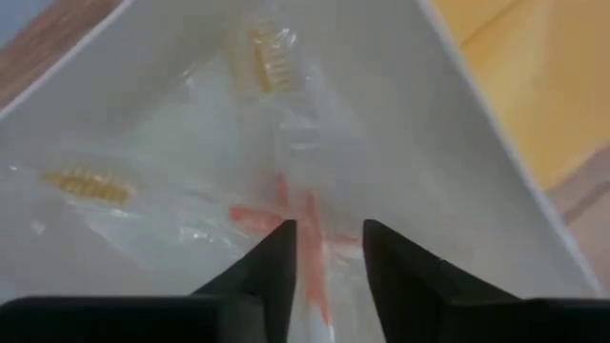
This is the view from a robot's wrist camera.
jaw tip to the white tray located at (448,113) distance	8.7 centimetres
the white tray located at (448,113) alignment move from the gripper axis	right 5.9 centimetres, then up 3.2 centimetres
